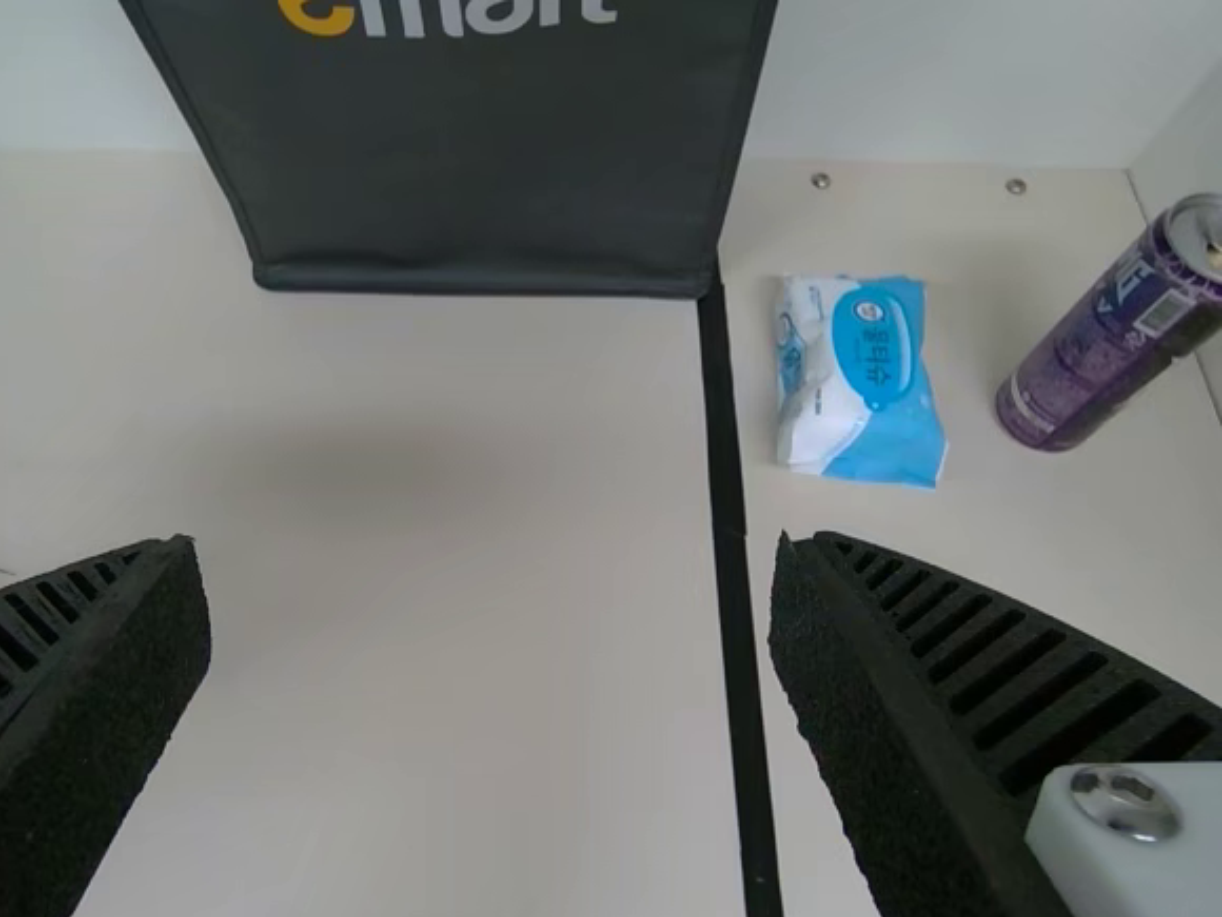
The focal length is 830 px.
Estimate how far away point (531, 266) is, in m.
0.533
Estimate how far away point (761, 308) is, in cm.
54.2
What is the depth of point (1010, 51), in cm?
52.4
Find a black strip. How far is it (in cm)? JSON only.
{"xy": [719, 388], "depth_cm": 51.5}
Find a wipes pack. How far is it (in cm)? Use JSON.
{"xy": [858, 420], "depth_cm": 44.8}
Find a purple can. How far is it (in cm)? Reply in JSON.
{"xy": [1153, 306], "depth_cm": 38.3}
